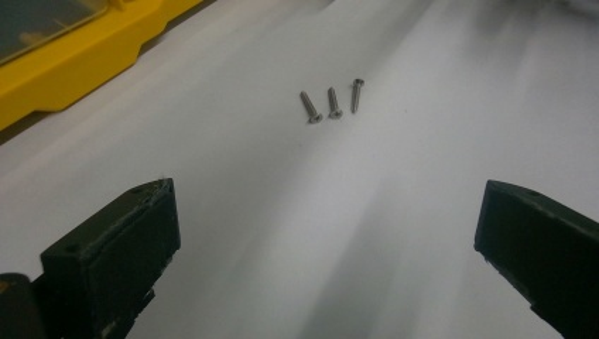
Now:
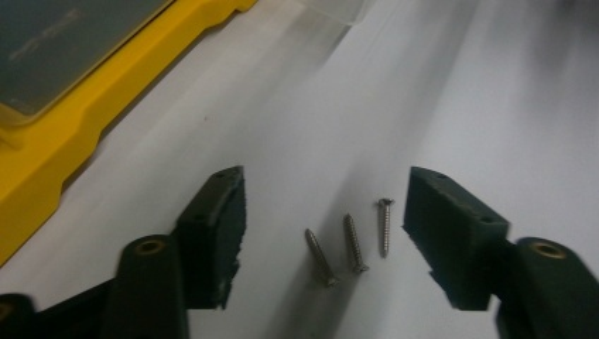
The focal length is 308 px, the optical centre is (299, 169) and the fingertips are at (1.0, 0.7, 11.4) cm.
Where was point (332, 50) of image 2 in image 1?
[329, 4]
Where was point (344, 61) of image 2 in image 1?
[336, 10]
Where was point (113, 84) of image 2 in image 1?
out of view
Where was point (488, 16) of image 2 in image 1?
out of view
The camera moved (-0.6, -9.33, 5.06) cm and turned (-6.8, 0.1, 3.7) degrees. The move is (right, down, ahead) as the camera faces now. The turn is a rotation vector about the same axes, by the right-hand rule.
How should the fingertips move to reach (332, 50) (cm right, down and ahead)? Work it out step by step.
Match in image 1: (329, 4)
Lens distortion: small
Without the rotation = (329, 4) rotated by (6.8, -0.1, -3.7) degrees = (318, -48)
Shift in y = -48 - 50 = -98 px
Pixels from centre = -48 - 169 = -217 px
Depth = (focal length × move down - pixels from centre × move ahead) / shift = (308 × (-9.33) - (-217) × 5.06) / (-98) = (-2873.64 - (-1098.02)) / (-98) = -1775.62 / (-98) = 18.1 cm
Right of the camera = (x - centre x) × depth / focal length = (332 - 299) × 18.1 / 308 = 1.9 cm
Down from the camera = (y - centre y) × depth / focal length = (50 - 169) × 18.1 / 308 = -7.0 cm
From the fingertips = (right, down, depth) - fingertips = (1.9, -7.0, 18.1) - (1.0, 0.7, 11.4) = (0.9, -7.7, 6.7) cm
Between the fingers? no
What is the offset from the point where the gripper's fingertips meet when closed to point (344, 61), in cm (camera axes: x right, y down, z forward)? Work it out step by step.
Match in image 1: (336, 10)
Lens distortion: small
Without the rotation = (336, 10) rotated by (6.8, -0.1, -3.7) degrees = (326, -42)
Shift in y = -42 - 61 = -103 px
Pixels from centre = -42 - 169 = -211 px
Depth = (focal length × move down - pixels from centre × move ahead) / shift = (308 × (-9.33) - (-211) × 5.06) / (-103) = (-2873.64 - (-1067.66)) / (-103) = -1805.98 / (-103) = 17.5 cm
Right of the camera = (x - centre x) × depth / focal length = (344 - 299) × 17.5 / 308 = 2.6 cm
Down from the camera = (y - centre y) × depth / focal length = (61 - 169) × 17.5 / 308 = -6.1 cm
From the fingertips = (right, down, depth) - fingertips = (2.6, -6.1, 17.5) - (1.0, 0.7, 11.4) = (1.6, -6.8, 6.1) cm
Between the fingers? no
